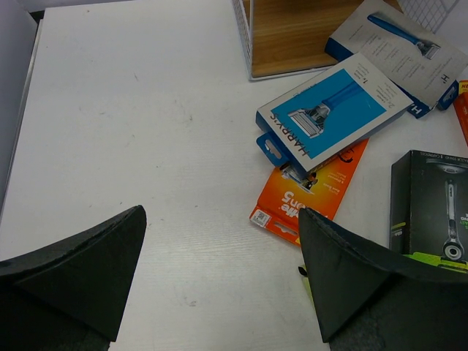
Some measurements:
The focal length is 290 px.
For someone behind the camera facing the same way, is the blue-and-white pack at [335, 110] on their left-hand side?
no

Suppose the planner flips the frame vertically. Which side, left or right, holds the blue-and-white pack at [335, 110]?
right

